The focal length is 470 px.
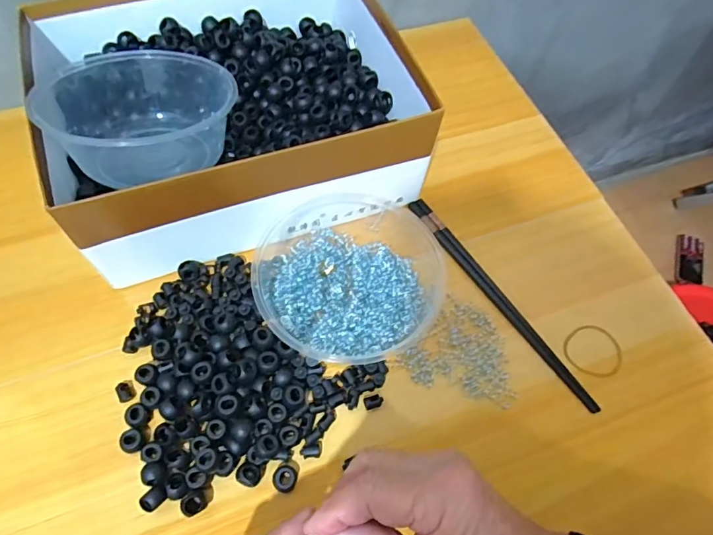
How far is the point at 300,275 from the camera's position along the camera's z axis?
379mm

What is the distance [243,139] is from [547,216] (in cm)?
30.1

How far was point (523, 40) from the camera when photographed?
27.26 inches

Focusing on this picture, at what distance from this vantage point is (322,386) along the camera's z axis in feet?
1.163

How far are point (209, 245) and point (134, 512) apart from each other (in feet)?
0.694

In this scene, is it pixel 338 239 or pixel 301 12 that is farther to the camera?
pixel 301 12

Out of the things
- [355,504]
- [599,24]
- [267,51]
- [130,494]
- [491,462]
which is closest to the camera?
[355,504]

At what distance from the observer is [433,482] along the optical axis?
22.7 cm

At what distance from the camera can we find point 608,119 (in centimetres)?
93.9

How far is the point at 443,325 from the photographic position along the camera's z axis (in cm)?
39.6

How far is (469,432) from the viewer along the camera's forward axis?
0.357 meters

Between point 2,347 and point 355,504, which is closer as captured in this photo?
point 355,504

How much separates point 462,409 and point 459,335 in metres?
0.062

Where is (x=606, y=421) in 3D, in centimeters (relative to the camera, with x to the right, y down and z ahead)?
(19.7, 12.2, 36.5)

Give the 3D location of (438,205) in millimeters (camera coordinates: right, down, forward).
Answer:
(81, -60, 472)

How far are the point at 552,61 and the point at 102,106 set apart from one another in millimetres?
638

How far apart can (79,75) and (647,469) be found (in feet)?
1.854

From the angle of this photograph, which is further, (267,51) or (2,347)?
(267,51)

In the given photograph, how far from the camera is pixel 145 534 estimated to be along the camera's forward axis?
302mm

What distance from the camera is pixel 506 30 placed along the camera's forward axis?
0.665m

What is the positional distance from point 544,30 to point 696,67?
1.401 ft

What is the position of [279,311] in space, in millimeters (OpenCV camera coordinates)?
(-59, 35, 360)

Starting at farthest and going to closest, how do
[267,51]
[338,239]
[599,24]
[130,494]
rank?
[599,24] → [267,51] → [338,239] → [130,494]
